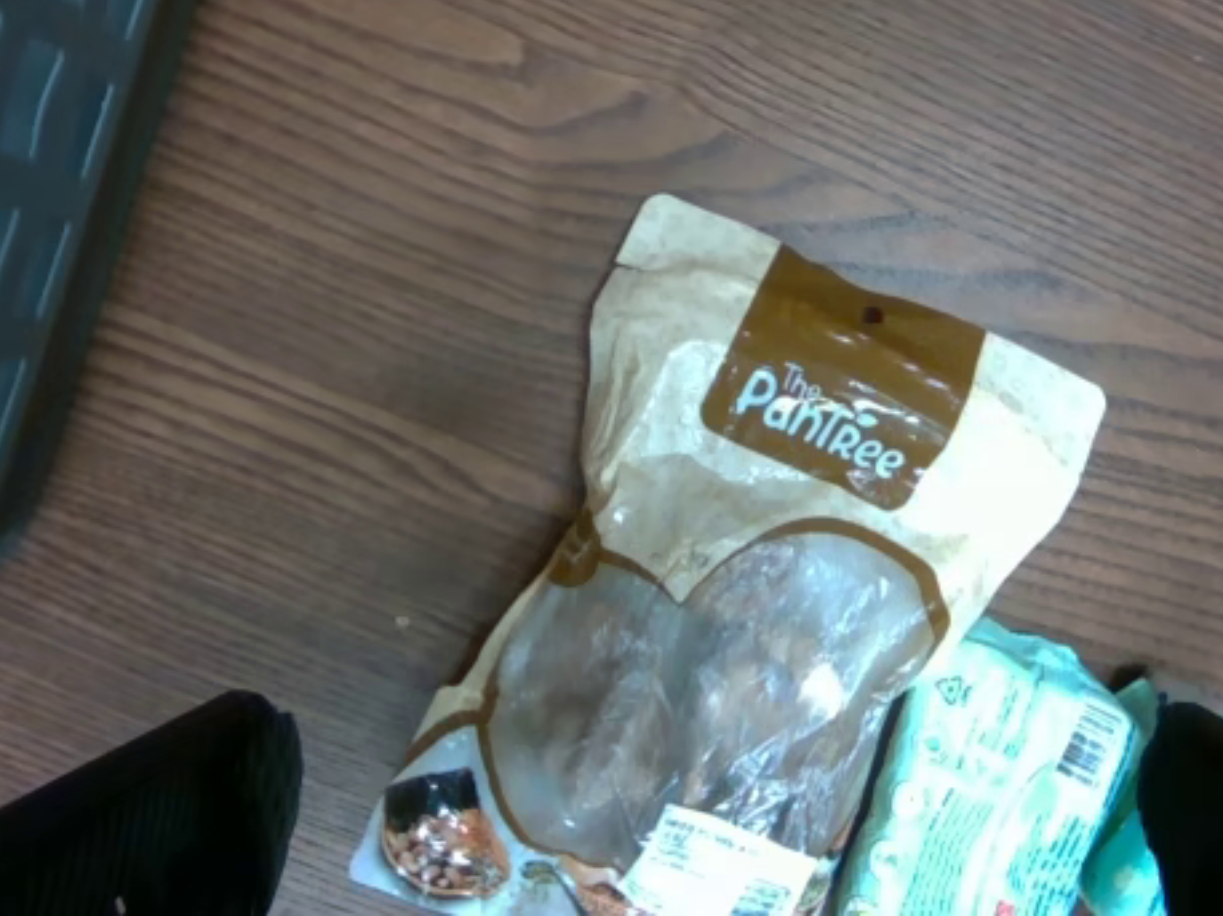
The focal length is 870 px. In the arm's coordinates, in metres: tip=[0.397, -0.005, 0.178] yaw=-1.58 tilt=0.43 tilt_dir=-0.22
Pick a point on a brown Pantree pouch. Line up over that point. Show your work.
Brown Pantree pouch: pixel (839, 447)
Where the gripper would land: (653, 538)
Offset right in the image ≈ 0.054 m
Offset up in the image ≈ 0.025 m
Image right, in the arm's axes = (cos(yaw), sin(yaw)) = (cos(-1.58), sin(-1.58)) = (-0.009, -1.000)
Image up, in the arm's axes = (-sin(yaw), cos(yaw)) = (1.000, -0.009)
Move = offset right * image right + offset up * image up = 0.054 * (-0.009, -1.000) + 0.025 * (1.000, -0.009) = (0.025, -0.054) m
New position = tip + move = (0.397, -0.005) + (0.025, -0.054) = (0.422, -0.059) m
Length of the move = sqrt(0.025^2 + (-0.054)^2) = 0.060 m
Lined up before moving (within 0.02 m)? 0.060 >= 0.02, so no
